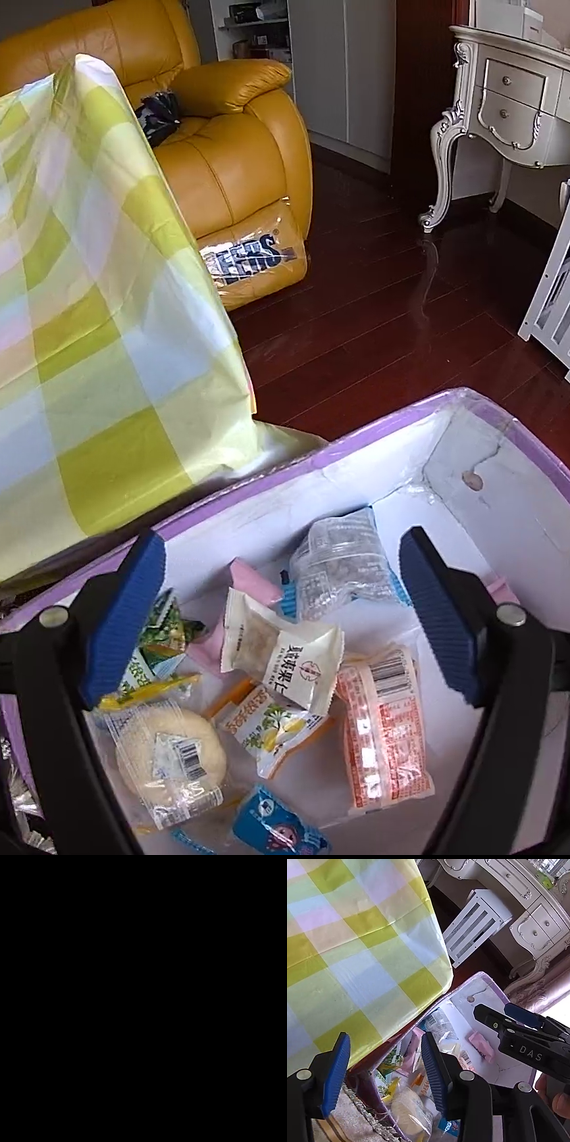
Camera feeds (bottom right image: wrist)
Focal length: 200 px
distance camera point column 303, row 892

That's 0.201 meters.

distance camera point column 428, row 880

That's 1.678 meters.

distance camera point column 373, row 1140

That's 0.127 meters.

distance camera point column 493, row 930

That's 1.062 meters.

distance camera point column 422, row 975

That's 0.254 meters.

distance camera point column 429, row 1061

That's 0.104 meters.

